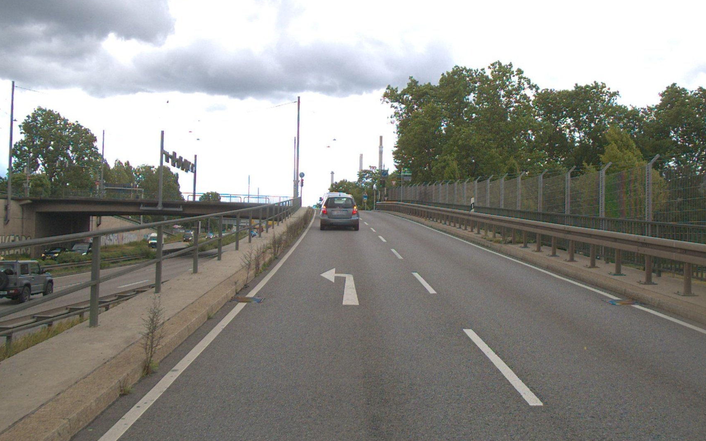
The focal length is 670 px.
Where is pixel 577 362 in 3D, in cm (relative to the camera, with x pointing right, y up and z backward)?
(226, -136, -666)

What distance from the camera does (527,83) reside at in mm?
62528

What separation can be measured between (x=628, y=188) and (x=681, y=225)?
643cm

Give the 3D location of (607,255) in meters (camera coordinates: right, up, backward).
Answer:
(5.88, -0.78, -15.24)

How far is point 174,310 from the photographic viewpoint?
8459mm

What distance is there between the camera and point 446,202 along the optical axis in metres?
38.9

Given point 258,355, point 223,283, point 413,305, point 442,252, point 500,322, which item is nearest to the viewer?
point 258,355

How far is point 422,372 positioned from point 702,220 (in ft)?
26.3

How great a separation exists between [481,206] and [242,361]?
24.4m

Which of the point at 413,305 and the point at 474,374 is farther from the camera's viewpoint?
the point at 413,305

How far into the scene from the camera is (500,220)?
74.3 ft

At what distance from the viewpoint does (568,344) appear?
293 inches

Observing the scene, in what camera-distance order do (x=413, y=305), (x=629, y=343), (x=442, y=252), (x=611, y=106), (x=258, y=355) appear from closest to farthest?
1. (x=258, y=355)
2. (x=629, y=343)
3. (x=413, y=305)
4. (x=442, y=252)
5. (x=611, y=106)

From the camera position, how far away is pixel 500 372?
6.22 m

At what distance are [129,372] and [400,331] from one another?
3459 mm

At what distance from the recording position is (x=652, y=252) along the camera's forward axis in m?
11.5

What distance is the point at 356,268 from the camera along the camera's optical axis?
49.6 ft

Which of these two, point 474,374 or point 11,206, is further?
point 11,206

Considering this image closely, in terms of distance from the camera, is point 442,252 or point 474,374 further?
point 442,252

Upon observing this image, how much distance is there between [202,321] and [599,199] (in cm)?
1352

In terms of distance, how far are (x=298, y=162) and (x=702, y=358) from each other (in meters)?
68.9

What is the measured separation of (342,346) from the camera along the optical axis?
23.8 ft

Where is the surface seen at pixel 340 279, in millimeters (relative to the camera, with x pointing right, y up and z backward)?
(-246, -1097, -13108)
